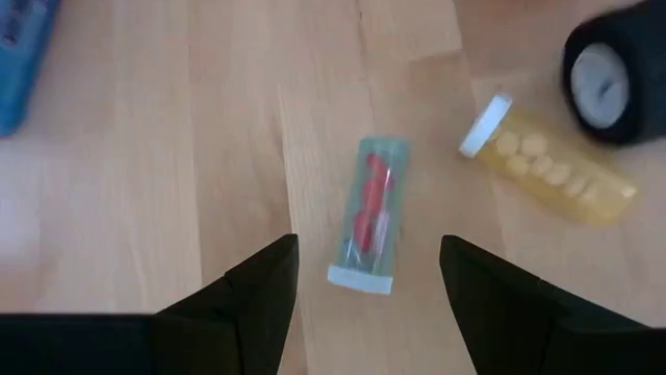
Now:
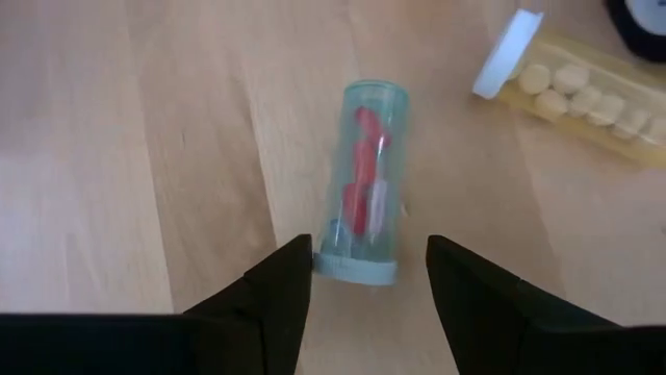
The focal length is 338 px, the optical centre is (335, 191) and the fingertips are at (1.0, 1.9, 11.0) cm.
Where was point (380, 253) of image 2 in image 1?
[380, 268]
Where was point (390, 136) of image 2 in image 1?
[394, 179]
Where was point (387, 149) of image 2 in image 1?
[391, 188]
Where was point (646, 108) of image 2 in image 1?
[585, 176]
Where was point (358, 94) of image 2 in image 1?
[371, 144]
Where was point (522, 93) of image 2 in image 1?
[497, 154]
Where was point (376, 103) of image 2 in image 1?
[384, 153]
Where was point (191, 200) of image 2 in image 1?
[227, 212]
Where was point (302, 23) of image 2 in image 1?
[331, 82]
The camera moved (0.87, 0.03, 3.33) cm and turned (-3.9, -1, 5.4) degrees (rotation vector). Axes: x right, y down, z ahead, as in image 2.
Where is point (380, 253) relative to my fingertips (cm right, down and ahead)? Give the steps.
Match in image 1: (380, 268)
Lens distortion: small
Corrected for the turn = (380, 268) rotated by (3.9, 1, -5.4) degrees = (391, 240)
Shift in y = 240 - 253 = -13 px
Pixels from centre = 240 - 191 = 49 px
Depth = (focal length * move down - pixels from centre * move ahead) / shift = (338 * 0.03 - 49 * 3.33) / (-13) = (10.14 - 163.17) / (-13) = -153.03 / (-13) = 11.8 cm
Right of the camera = (x - centre x) * depth / focal length = (380 - 335) * 11.8 / 338 = 1.6 cm
Down from the camera = (y - centre y) * depth / focal length = (253 - 191) * 11.8 / 338 = 2.2 cm
Offset = (right, down, depth) - fingertips = (1.6, 2.2, 11.8) - (1.0, 1.9, 11.0) = (0.6, 0.3, 0.8) cm
Between the fingers? maybe
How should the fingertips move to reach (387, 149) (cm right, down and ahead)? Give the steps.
Match in image 1: (391, 188)
Lens distortion: small
Corrected for the turn = (391, 188) rotated by (3.9, 1, -5.4) degrees = (396, 159)
Shift in y = 159 - 149 = 10 px
Pixels from centre = 159 - 191 = -32 px
Depth = (focal length * move down - pixels from centre * move ahead) / shift = (338 * 0.03 - (-32) * 3.33) / 10 = (10.14 - (-106.56)) / 10 = 116.7 / 10 = 11.7 cm
Right of the camera = (x - centre x) * depth / focal length = (387 - 335) * 11.7 / 338 = 1.8 cm
Down from the camera = (y - centre y) * depth / focal length = (149 - 191) * 11.7 / 338 = -1.5 cm
Offset = (right, down, depth) - fingertips = (1.8, -1.5, 11.7) - (1.0, 1.9, 11.0) = (0.8, -3.4, 0.7) cm
Between the fingers? no
